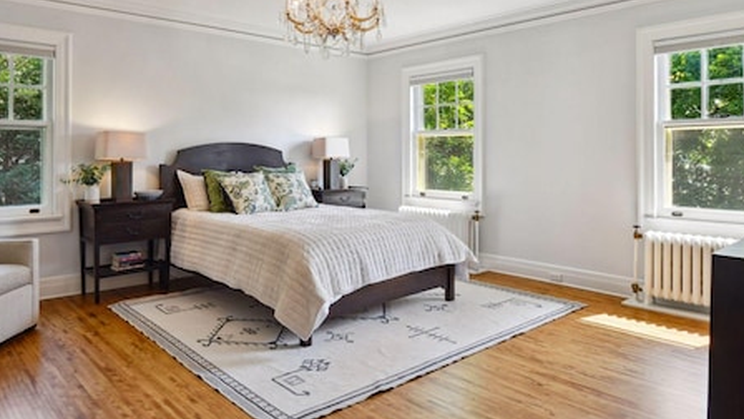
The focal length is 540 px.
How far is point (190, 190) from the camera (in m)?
4.875
